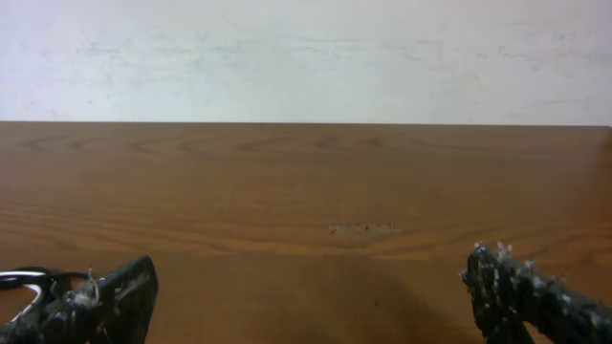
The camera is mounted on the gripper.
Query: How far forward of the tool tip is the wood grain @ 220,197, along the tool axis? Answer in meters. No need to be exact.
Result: 0.28
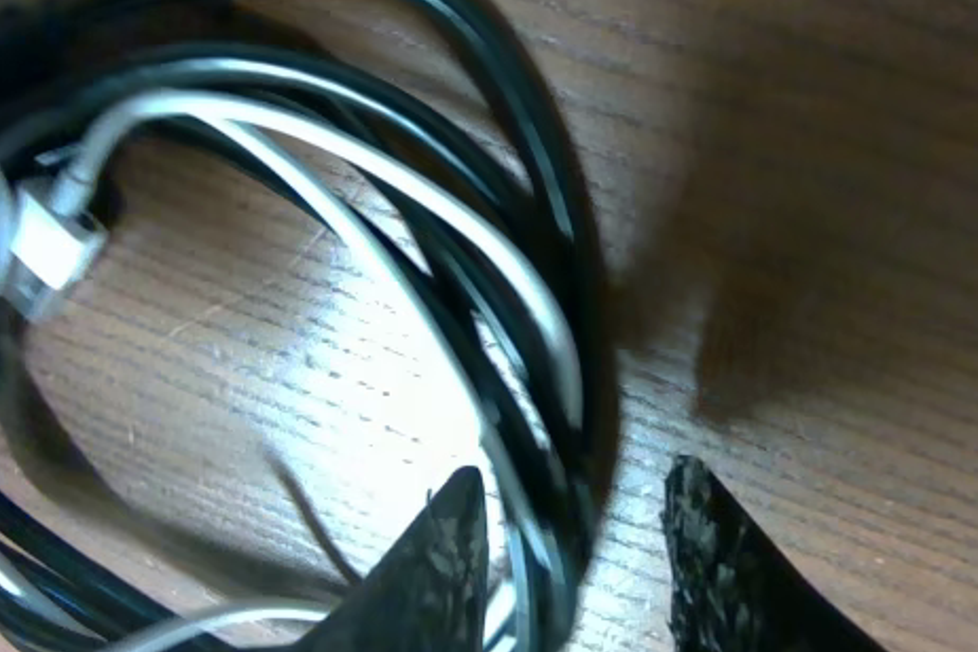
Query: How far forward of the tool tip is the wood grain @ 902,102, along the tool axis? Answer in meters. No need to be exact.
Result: 0.02
